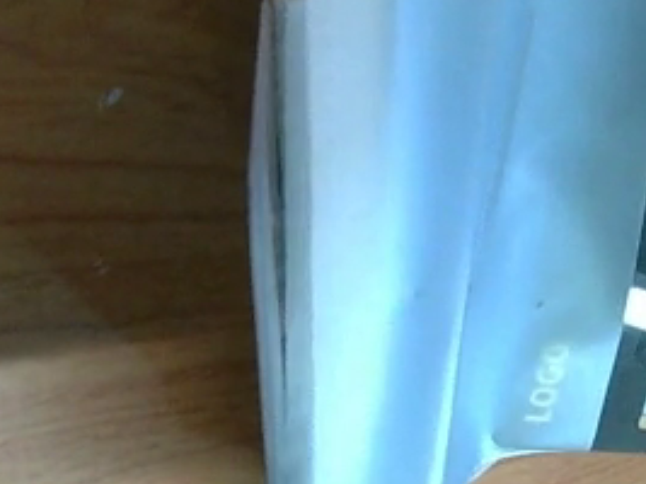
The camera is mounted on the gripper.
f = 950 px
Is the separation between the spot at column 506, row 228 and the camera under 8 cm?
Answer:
No
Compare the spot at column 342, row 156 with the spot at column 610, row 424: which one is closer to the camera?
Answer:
The spot at column 342, row 156
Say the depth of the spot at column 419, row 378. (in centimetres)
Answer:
14.0 cm
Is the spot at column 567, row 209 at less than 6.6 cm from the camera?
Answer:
No
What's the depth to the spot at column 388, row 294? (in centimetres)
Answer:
13.0 cm
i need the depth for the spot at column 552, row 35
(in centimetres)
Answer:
12.3 cm
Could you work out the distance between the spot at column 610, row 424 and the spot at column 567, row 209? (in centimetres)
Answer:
4.0 cm
